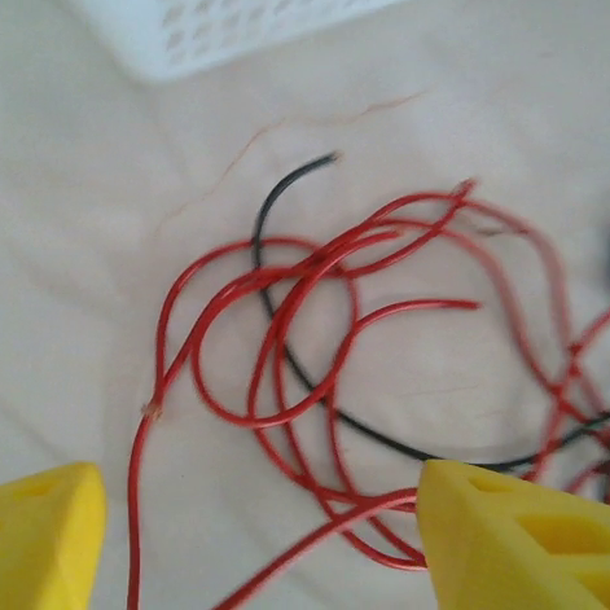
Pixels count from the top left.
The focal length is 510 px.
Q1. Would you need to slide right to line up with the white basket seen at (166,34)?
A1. no

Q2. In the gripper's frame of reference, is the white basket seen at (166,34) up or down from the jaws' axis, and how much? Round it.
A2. up: 8 centimetres

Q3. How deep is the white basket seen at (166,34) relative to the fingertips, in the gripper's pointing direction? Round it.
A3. 12 centimetres

